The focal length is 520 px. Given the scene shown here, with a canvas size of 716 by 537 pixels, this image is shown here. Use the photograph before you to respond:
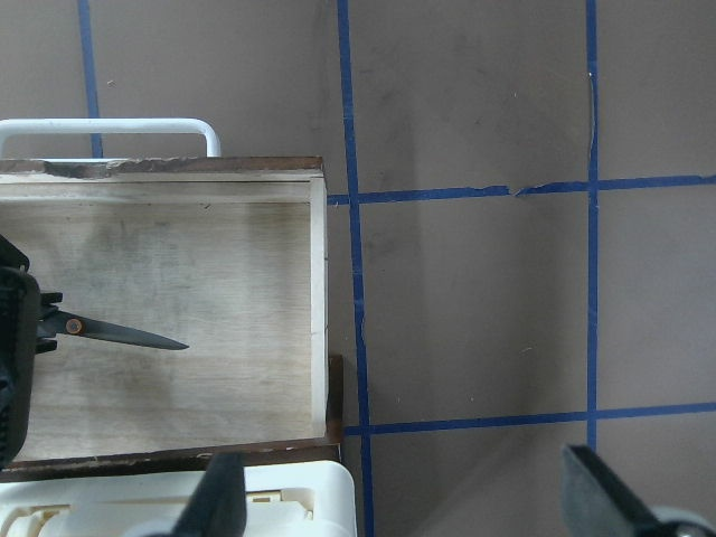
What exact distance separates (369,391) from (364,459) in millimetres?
74

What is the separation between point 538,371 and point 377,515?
226 millimetres

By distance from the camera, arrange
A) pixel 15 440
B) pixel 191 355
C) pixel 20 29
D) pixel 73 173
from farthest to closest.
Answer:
pixel 20 29
pixel 191 355
pixel 73 173
pixel 15 440

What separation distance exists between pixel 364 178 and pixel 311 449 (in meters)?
0.273

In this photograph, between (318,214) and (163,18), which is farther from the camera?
(163,18)

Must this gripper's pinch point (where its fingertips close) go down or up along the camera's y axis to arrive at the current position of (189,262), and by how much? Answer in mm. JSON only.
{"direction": "up", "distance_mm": 64}

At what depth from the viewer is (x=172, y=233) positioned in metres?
0.400

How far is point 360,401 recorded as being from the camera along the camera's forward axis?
53.1 centimetres

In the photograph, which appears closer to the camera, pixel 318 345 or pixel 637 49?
pixel 318 345

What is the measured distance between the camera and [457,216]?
0.509m

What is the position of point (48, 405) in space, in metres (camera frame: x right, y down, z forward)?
(-0.238, 0.103, 0.395)

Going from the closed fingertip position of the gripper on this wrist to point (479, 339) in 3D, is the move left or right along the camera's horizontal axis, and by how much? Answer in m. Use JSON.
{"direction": "right", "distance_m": 0.109}

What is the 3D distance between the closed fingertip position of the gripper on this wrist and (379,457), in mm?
403

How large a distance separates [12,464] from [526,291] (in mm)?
443

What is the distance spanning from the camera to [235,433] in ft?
1.310

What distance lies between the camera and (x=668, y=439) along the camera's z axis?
0.544 metres

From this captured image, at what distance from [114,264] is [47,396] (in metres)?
0.113

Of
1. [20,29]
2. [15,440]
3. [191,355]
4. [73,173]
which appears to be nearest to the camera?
[15,440]

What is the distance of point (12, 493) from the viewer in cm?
29.9

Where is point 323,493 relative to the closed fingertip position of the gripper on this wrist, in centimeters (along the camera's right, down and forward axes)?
(-3.2, 6.8, 13.2)

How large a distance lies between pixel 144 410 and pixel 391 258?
0.256 m

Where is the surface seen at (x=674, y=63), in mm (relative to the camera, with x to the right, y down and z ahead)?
(301, -198, 494)

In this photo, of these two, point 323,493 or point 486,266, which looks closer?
point 323,493

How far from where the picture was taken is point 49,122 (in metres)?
0.360

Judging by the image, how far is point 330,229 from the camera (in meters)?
0.508

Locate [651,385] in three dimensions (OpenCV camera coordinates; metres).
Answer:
(0.302, 0.119, 0.536)

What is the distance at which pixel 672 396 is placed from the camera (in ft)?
1.765
